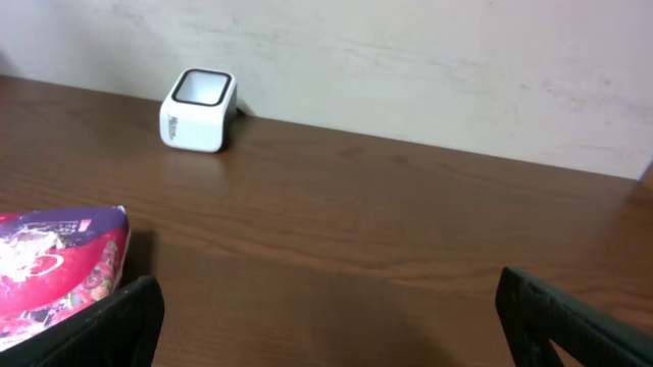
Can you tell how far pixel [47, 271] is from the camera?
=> 8.1 in
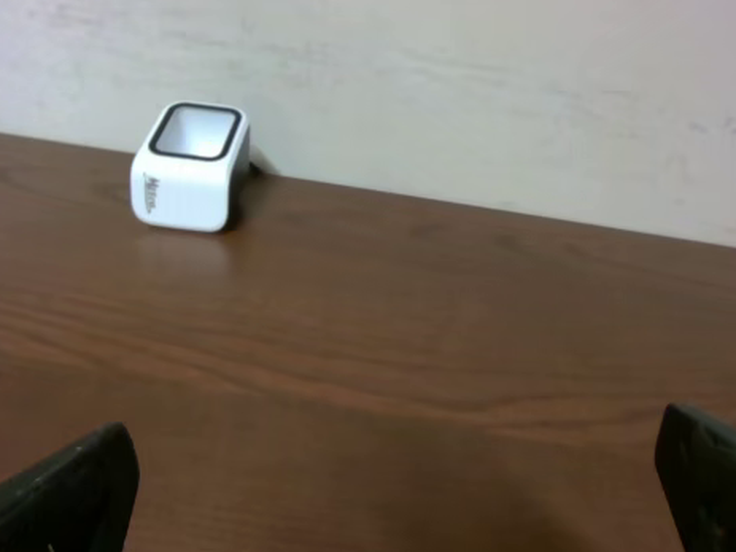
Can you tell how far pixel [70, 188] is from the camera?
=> 21.0 in
